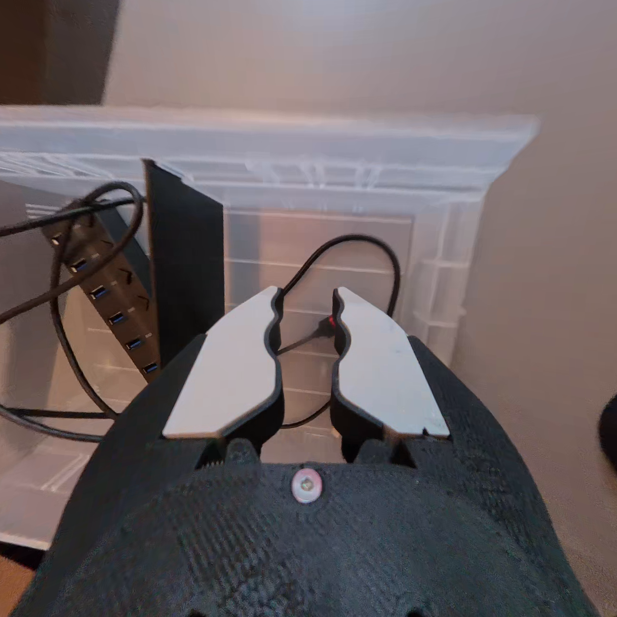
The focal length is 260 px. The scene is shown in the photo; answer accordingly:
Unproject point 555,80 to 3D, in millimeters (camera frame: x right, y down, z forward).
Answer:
(141, -130, 148)

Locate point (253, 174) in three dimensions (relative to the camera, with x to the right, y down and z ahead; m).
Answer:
(-0.026, -0.063, 0.121)

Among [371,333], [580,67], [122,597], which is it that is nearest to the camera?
[122,597]

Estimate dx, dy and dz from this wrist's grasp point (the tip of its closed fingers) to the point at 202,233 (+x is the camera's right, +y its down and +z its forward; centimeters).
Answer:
(-6.5, -3.7, 1.4)

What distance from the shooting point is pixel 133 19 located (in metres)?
0.167

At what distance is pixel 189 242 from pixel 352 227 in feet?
0.345

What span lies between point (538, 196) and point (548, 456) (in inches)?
7.70

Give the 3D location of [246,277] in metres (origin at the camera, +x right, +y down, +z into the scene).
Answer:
(-0.047, -0.024, 0.198)

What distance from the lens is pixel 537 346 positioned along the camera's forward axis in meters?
0.184

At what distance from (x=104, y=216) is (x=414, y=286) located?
8.66 inches

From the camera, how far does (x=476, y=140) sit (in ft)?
0.254

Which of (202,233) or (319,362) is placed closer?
(202,233)

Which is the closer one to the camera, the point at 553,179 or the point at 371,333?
the point at 371,333

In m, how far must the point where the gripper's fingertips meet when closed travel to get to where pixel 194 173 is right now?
0.081

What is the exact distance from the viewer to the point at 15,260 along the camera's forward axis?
7.50 inches

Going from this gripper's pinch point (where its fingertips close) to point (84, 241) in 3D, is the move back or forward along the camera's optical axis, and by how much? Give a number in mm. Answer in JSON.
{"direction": "forward", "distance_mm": 37}

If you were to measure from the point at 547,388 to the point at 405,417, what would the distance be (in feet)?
0.645

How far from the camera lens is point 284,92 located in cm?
16.7

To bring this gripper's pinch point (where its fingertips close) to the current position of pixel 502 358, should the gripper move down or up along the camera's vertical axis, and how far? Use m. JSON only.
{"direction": "down", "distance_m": 0.046}

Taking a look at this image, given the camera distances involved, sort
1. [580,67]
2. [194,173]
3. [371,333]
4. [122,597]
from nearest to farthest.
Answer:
[122,597]
[371,333]
[194,173]
[580,67]

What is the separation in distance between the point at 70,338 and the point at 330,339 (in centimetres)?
23.2

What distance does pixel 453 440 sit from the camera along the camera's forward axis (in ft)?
0.203

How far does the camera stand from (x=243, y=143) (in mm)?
92

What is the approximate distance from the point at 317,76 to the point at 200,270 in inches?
5.57

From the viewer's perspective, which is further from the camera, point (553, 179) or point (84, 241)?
point (84, 241)

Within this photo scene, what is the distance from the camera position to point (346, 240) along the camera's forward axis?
181mm

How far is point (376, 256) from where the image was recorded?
18.3 cm
